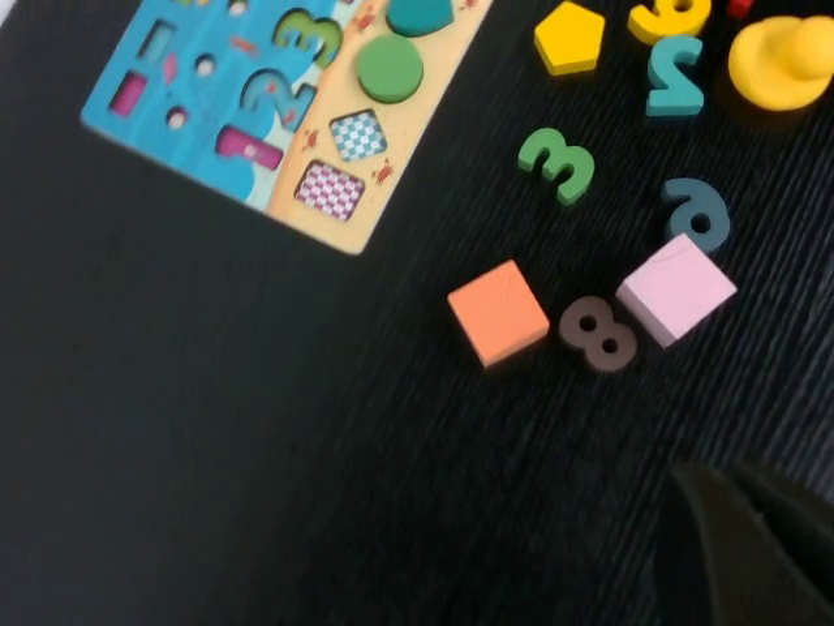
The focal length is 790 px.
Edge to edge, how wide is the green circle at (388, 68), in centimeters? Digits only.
3.7
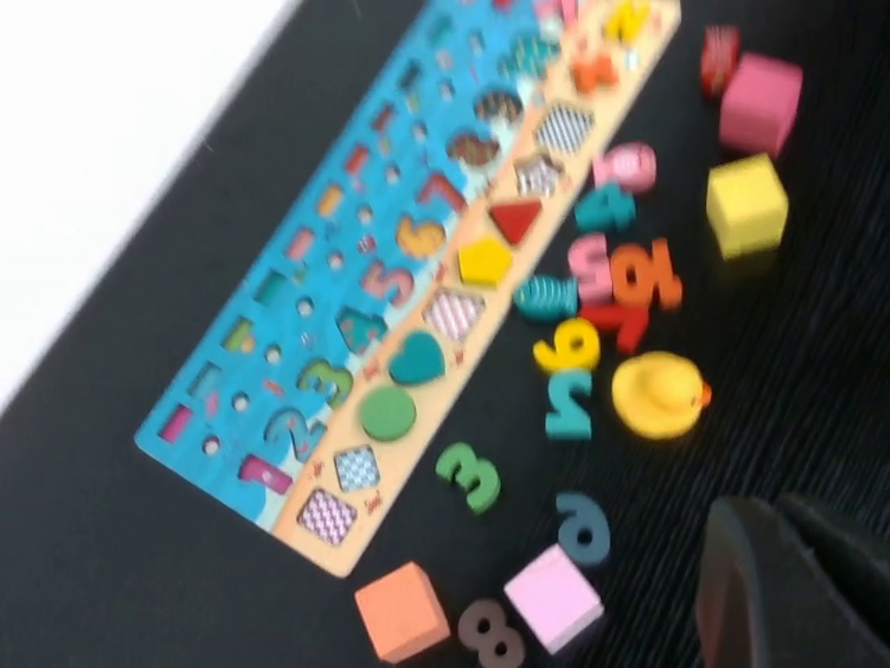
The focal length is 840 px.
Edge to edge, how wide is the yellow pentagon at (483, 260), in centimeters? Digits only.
3.5
